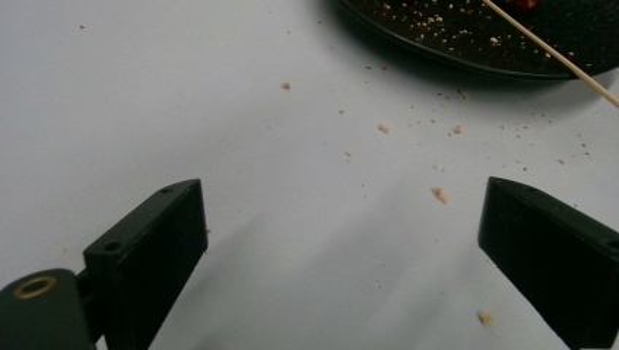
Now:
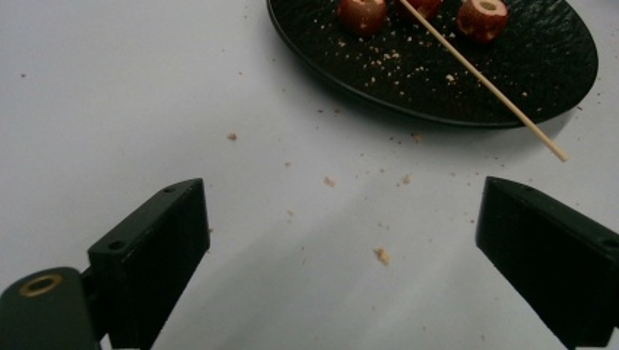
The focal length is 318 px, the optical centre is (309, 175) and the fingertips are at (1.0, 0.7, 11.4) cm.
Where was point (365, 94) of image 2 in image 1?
[418, 45]
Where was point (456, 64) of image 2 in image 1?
[498, 29]
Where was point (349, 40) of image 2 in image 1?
[394, 4]
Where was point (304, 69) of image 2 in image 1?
[352, 25]
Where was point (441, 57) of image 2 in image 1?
[483, 22]
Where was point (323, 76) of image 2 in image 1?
[373, 27]
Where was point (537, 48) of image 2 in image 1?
[578, 16]
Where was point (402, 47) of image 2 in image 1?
[444, 12]
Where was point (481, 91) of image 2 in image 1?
[526, 51]
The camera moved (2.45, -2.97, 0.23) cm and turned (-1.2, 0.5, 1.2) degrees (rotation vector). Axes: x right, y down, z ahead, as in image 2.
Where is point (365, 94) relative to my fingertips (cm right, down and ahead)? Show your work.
In image 1: (418, 45)
Lens distortion: small
With the camera's turn undone = (418, 45) rotated by (1.2, -0.5, -1.2) degrees = (413, 35)
Shift in y = 35 - 94 = -59 px
Pixels from centre = 35 - 175 = -140 px
Depth = (focal length × move down - pixels from centre × move ahead) / shift = (318 × (-2.97) - (-140) × 0.23) / (-59) = (-944.46 - (-32.2)) / (-59) = -912.26 / (-59) = 15.5 cm
Right of the camera = (x - centre x) × depth / focal length = (365 - 309) × 15.5 / 318 = 2.7 cm
Down from the camera = (y - centre y) × depth / focal length = (94 - 175) × 15.5 / 318 = -3.9 cm
Offset = (right, down, depth) - fingertips = (2.7, -3.9, 15.5) - (1.0, 0.7, 11.4) = (1.7, -4.6, 4.1) cm
Would closing now pinch that exact spot? no
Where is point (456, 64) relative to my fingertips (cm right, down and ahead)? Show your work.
In image 1: (498, 29)
Lens distortion: small
With the camera's turn undone = (498, 29) rotated by (1.2, -0.5, -1.2) degrees = (493, 18)
Shift in y = 18 - 64 = -46 px
Pixels from centre = 18 - 175 = -157 px
Depth = (focal length × move down - pixels from centre × move ahead) / shift = (318 × (-2.97) - (-157) × 0.23) / (-46) = (-944.46 - (-36.11)) / (-46) = -908.35 / (-46) = 19.7 cm
Right of the camera = (x - centre x) × depth / focal length = (456 - 309) × 19.7 / 318 = 9.1 cm
Down from the camera = (y - centre y) × depth / focal length = (64 - 175) × 19.7 / 318 = -6.9 cm
Offset = (right, down, depth) - fingertips = (9.1, -6.9, 19.7) - (1.0, 0.7, 11.4) = (8.1, -7.6, 8.3) cm
Would closing now pinch that exact spot? no
